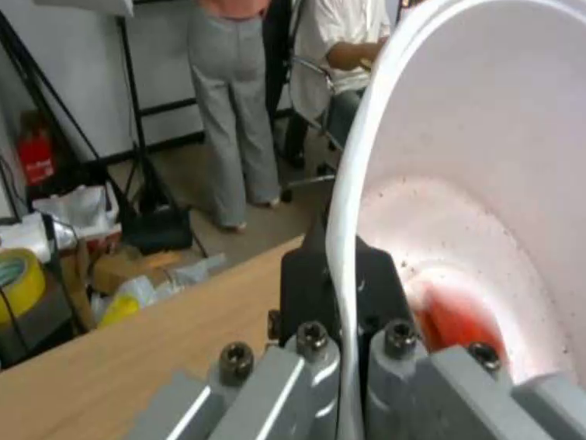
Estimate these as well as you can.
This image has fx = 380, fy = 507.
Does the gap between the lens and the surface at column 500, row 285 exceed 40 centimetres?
No
